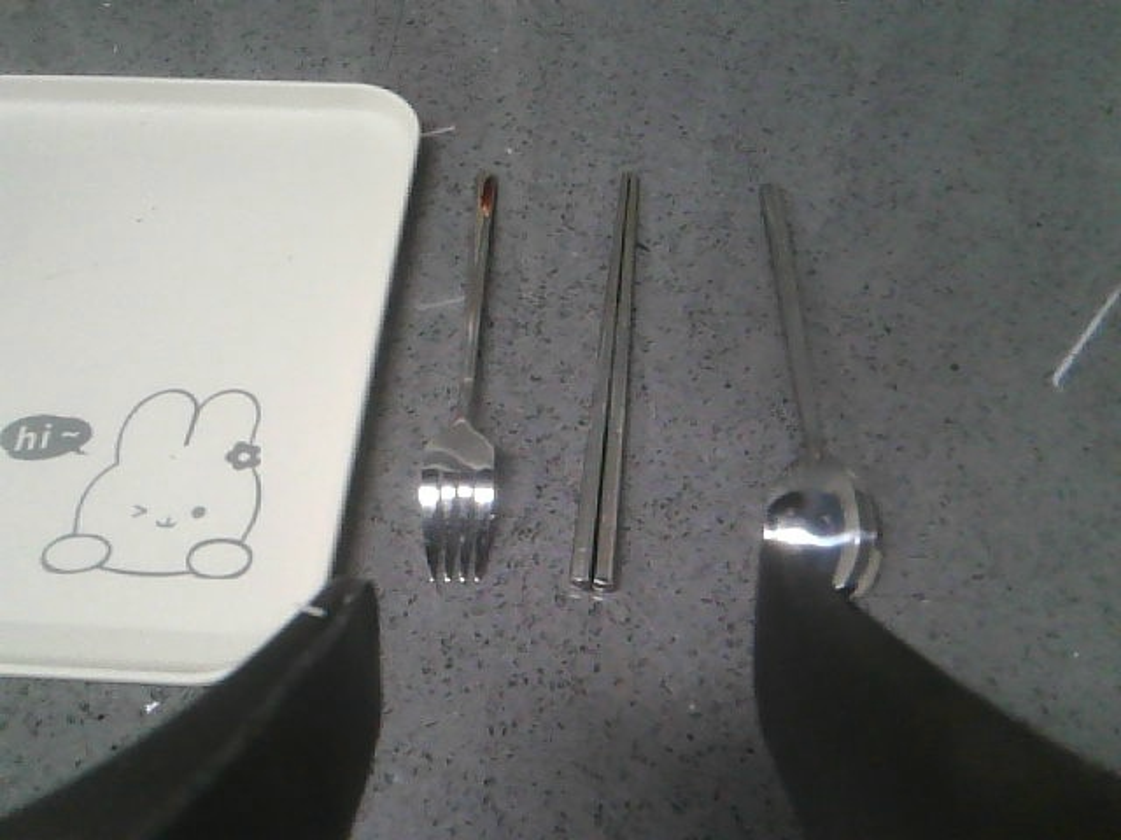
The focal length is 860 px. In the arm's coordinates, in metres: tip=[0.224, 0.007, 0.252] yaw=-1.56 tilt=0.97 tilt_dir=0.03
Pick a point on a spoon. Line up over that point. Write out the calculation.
Spoon: pixel (824, 517)
Going straight down, the gripper lands at: (600, 821)
Offset right in the picture ≈ 0.076 m
Offset up in the picture ≈ 0.088 m
Picture right, in the arm's axes = (cos(yaw), sin(yaw)) = (cos(-1.56), sin(-1.56)) = (0.011, -1.000)
Picture up, in the arm's axes = (-sin(yaw), cos(yaw)) = (1.000, 0.011)
Move = offset right × picture right + offset up × picture up = 0.076 × (0.011, -1.000) + 0.088 × (1.000, 0.011) = (0.089, -0.075) m
Goal = tip + move = (0.224, 0.007) + (0.089, -0.075) = (0.313, -0.068) m
Length of the move = √(0.089² + (-0.075)²) = 0.116 m
Lined up before moving (within 0.02 m)? 0.116 ≥ 0.02, so no
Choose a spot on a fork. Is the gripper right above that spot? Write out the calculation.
Fork: pixel (458, 464)
Going straight down, the gripper lands at: (600, 821)
Offset right in the picture ≈ -0.044 m
Offset up in the picture ≈ 0.108 m
Picture right, in the arm's axes = (cos(yaw), sin(yaw)) = (cos(-1.56), sin(-1.56)) = (0.011, -1.000)
Picture up, in the arm's axes = (-sin(yaw), cos(yaw)) = (1.000, 0.011)
Move = offset right × picture right + offset up × picture up = -0.044 × (0.011, -1.000) + 0.108 × (1.000, 0.011) = (0.108, 0.045) m
Goal = tip + move = (0.224, 0.007) + (0.108, 0.045) = (0.332, 0.052) m
Length of the move = √(0.108² + 0.045²) = 0.117 m
Lined up (within 0.02 m)? 0.117 ≥ 0.02, so no
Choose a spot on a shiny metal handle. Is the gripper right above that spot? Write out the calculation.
Shiny metal handle: pixel (773, 196)
Going straight down, the gripper lands at: (600, 821)
Offset right in the picture ≈ 0.082 m
Offset up in the picture ≈ 0.235 m
Picture right, in the arm's axes = (cos(yaw), sin(yaw)) = (cos(-1.56), sin(-1.56)) = (0.011, -1.000)
Picture up, in the arm's axes = (-sin(yaw), cos(yaw)) = (1.000, 0.011)
Move = offset right × picture right + offset up × picture up = 0.082 × (0.011, -1.000) + 0.235 × (1.000, 0.011) = (0.236, -0.079) m
Goal = tip + move = (0.224, 0.007) + (0.236, -0.079) = (0.460, -0.072) m
Length of the move = √(0.236² + (-0.079)²) = 0.249 m
Lined up (within 0.02 m)? 0.249 ≥ 0.02, so no
